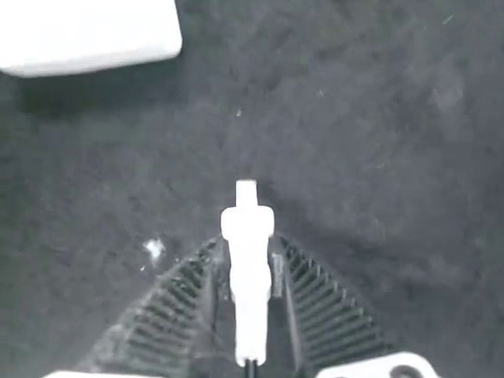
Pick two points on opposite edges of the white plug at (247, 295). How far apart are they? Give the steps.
Actual span ≈ 5.1 cm
Endpoints: (247, 180), (247, 359)
Apparent span = 359 - 180 = 179 px
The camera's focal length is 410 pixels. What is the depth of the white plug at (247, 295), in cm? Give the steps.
Distance from the camera = focal length * actual span / apparent span = 410 * 5.1 / 179 = 11.7 cm
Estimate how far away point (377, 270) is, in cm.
13.6
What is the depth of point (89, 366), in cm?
7.4
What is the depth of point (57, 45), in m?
0.10
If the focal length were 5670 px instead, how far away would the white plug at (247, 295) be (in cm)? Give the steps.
Distance from the camera = focal length * actual span / apparent span = 5670 * 5.1 / 179 = 161.5 cm
